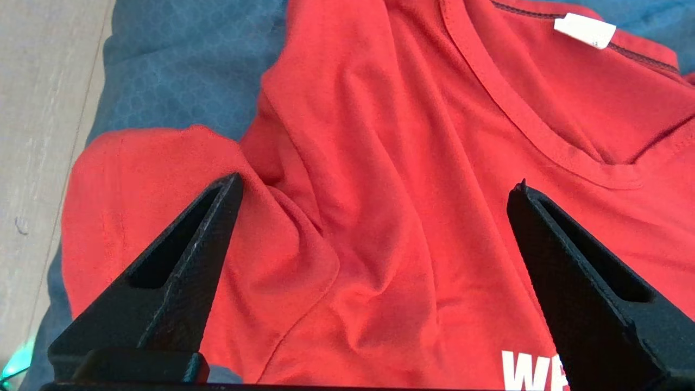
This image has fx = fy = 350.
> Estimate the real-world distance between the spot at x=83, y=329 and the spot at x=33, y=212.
864mm
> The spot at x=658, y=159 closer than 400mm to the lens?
yes
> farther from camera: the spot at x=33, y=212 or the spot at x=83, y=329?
the spot at x=33, y=212
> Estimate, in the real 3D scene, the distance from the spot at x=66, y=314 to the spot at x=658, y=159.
338mm
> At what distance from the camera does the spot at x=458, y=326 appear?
177mm
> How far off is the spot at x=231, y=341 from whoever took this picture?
157mm
